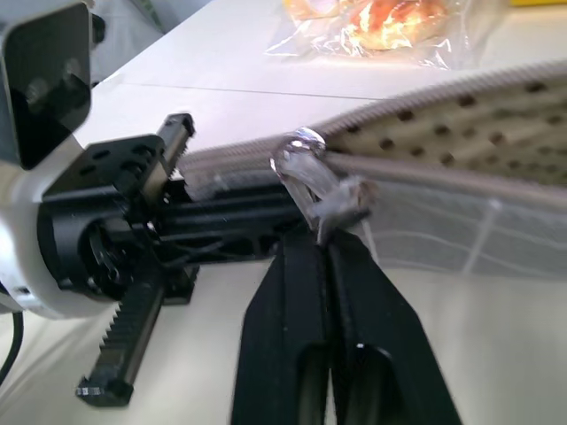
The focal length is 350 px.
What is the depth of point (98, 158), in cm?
12.8
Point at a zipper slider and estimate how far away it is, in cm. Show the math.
Pixel: (331, 203)
Edge pixels: (292, 132), (352, 223)
Apparent span = √((352 - 292)² + (223 - 132)²) = 109 px
True span ≈ 2.7 cm
Distance = focal length · true span / apparent span = 350 · 2.7 / 109 = 8.7 cm
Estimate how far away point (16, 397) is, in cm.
22.0
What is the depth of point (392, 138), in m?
0.093
